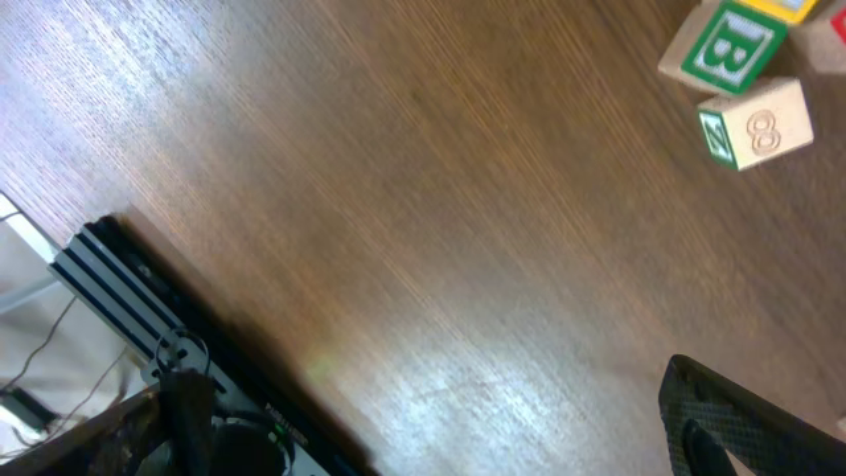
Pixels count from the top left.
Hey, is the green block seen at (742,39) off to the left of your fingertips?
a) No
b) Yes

a

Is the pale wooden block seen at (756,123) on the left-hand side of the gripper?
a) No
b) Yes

a

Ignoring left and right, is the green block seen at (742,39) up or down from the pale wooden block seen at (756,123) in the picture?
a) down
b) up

b

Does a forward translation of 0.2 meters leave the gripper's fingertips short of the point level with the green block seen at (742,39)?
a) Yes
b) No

b

